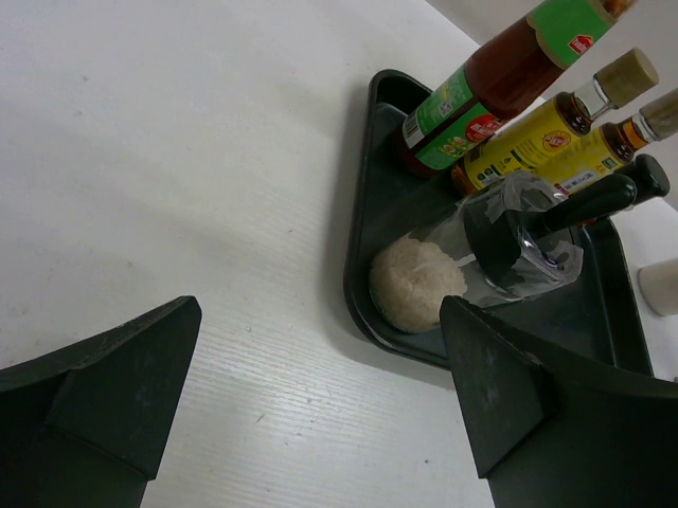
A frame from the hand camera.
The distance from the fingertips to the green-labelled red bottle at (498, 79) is 20.7 centimetres.
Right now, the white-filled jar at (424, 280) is 11.2 centimetres from the gripper tips.
